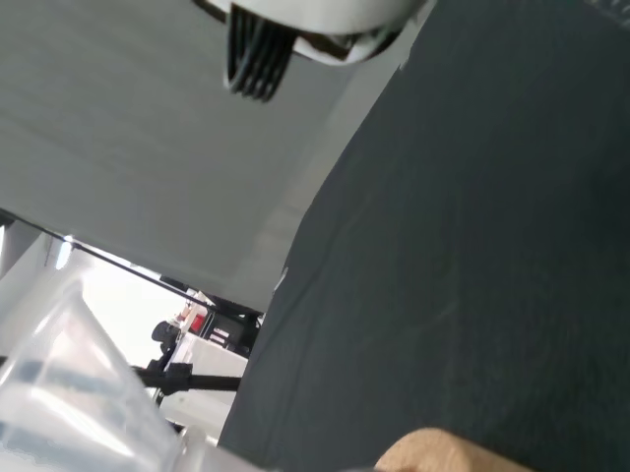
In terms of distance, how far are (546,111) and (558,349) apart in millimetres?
134

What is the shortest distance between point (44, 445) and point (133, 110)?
1024mm

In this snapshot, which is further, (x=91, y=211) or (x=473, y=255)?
(x=91, y=211)

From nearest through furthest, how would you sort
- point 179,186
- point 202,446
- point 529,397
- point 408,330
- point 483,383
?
point 202,446 < point 529,397 < point 483,383 < point 408,330 < point 179,186

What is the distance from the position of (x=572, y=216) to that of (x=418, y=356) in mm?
99

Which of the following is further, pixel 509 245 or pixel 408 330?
pixel 408 330

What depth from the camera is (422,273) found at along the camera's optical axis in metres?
0.323

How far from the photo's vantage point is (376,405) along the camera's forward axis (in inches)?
11.64

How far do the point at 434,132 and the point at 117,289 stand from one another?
15.963 ft

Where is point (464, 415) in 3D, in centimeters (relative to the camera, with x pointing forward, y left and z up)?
(21.5, -5.2, -6.4)

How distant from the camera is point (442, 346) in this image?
258 millimetres

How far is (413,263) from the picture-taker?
34.4 cm

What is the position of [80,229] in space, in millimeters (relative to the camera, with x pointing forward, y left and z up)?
(1307, 512, 16)

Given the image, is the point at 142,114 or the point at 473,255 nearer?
the point at 473,255

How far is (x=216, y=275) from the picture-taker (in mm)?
1340

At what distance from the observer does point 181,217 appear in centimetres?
123.5

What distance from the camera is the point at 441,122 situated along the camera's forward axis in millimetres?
440

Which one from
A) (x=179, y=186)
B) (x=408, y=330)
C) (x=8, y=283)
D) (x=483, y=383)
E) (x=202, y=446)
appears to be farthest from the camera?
(x=8, y=283)

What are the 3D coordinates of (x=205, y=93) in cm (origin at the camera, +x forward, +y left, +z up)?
(102.6, 19.1, 24.4)

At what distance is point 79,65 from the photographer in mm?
1024

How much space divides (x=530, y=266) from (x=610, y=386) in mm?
72

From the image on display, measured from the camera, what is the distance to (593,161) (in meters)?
0.216

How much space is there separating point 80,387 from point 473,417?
13.5cm
